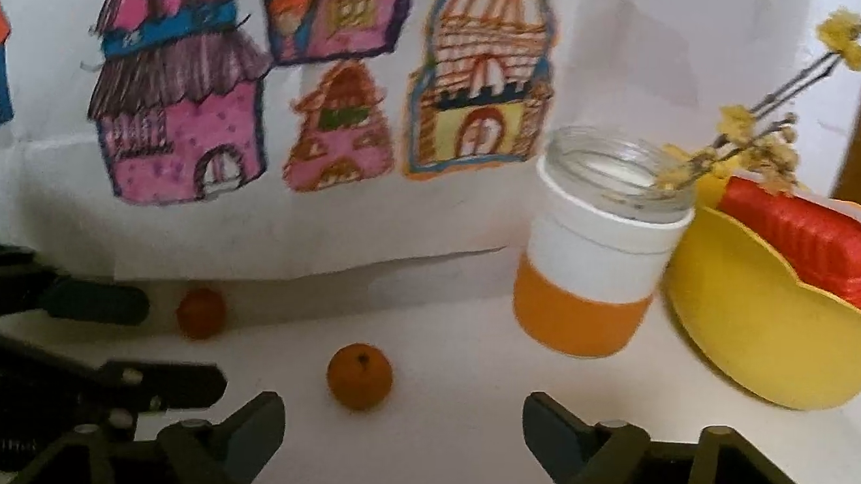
Discarding the one that sits higher in the picture, which of the white-and-orange jar or the orange at (x=360, y=376) is kept?
Answer: The orange.
Which would you need a smaller bag to carry, the orange at (x=360, y=376) or the white-and-orange jar?
Answer: The orange.
Which is horizontally closer to the image's left edge, the orange at (x=360, y=376) or the white-and-orange jar?
Answer: The orange.
A case fits the white-and-orange jar snugly. Would there be room to spare if the orange at (x=360, y=376) were put in it instead?
Answer: Yes.
Suppose the picture is drawn on a screen starting at its bottom row. Which shows up first, the white-and-orange jar or the orange at (x=360, y=376)?
Answer: The orange.
Would light from a torch held at the orange at (x=360, y=376) have to travel right or left across the picture to reach the white-and-orange jar?
Answer: Right.
